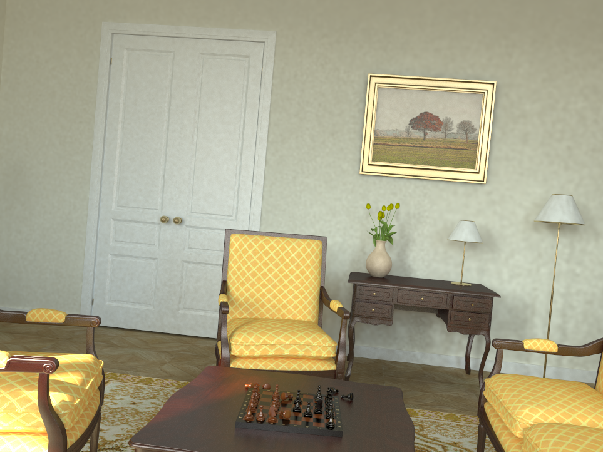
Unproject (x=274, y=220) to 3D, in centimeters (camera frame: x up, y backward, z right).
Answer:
(5, -499, -24)

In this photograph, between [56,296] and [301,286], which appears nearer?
[301,286]

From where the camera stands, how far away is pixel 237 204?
505 cm

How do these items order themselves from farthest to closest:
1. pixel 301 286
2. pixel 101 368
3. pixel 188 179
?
pixel 188 179 > pixel 301 286 > pixel 101 368

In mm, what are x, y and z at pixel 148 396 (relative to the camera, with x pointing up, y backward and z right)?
(-1062, -3464, -951)

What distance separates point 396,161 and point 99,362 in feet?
10.6

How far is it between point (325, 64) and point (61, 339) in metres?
3.27

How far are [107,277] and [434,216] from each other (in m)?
3.04

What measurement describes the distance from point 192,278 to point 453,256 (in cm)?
235

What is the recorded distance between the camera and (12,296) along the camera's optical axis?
5.29 m

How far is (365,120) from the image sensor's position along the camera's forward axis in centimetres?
484

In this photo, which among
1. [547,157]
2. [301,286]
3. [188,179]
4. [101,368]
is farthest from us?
[188,179]

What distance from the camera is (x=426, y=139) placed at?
4.82m

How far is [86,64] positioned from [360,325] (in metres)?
3.48

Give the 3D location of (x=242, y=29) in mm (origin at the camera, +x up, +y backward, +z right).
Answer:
(1769, -5006, -534)

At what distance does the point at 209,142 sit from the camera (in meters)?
5.07

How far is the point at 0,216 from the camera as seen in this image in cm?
529

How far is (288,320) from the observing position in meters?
3.29

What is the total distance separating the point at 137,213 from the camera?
16.9 ft

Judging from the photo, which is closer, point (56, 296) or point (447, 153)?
point (447, 153)

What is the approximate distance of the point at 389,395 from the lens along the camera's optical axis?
2.33 meters

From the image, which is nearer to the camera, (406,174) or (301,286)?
(301,286)

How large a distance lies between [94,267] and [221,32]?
2451 mm
